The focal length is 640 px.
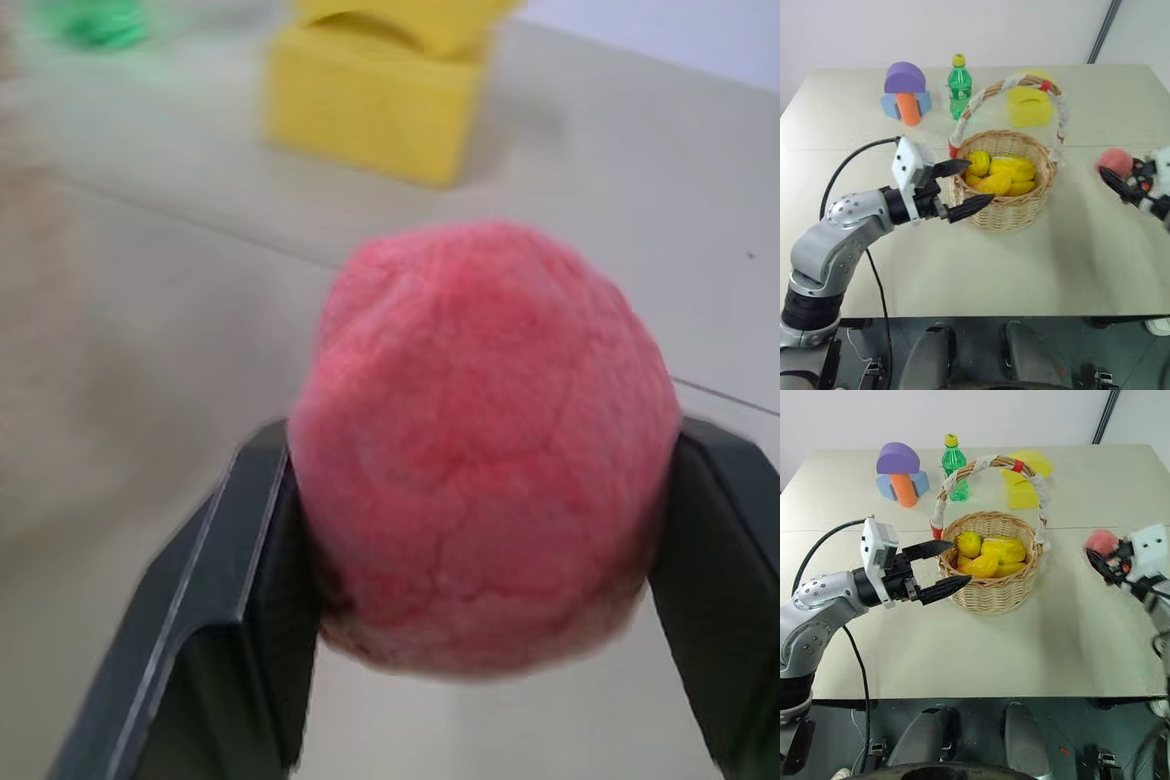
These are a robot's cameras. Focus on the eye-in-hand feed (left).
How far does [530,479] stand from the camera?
0.065m

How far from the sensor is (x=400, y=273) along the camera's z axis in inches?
2.91

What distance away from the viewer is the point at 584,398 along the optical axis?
6.7 cm

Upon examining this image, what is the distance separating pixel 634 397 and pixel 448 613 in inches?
1.24

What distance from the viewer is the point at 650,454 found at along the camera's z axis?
0.233 ft

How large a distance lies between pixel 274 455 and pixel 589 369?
0.036 metres

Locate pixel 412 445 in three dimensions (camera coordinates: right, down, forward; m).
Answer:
(0.002, 0.006, 0.066)

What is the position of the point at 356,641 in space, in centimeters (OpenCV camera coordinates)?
(-0.4, 2.9, 7.6)

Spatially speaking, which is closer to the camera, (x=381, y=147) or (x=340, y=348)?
(x=340, y=348)

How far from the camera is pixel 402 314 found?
0.226ft

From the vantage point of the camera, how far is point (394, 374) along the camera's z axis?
0.067m

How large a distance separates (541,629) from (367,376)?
35mm

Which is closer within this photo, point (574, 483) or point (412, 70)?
point (574, 483)

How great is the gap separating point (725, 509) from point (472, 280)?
0.035 meters

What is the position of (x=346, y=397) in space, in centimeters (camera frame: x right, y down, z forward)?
(-0.4, 0.1, 6.8)

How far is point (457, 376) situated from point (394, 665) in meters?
0.037

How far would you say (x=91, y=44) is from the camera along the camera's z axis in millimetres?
372

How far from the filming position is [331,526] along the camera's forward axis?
7.0 cm

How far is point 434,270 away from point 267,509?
31 millimetres

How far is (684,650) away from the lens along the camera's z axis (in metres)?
0.072
